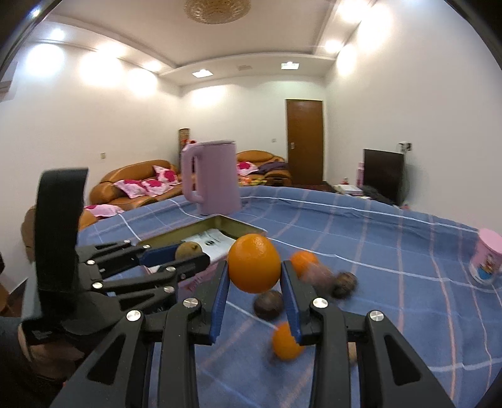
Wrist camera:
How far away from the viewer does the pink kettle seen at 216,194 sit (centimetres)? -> 53.8
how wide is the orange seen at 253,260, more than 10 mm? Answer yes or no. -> yes
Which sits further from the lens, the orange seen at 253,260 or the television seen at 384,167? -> television
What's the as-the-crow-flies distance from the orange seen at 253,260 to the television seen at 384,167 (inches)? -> 74.9
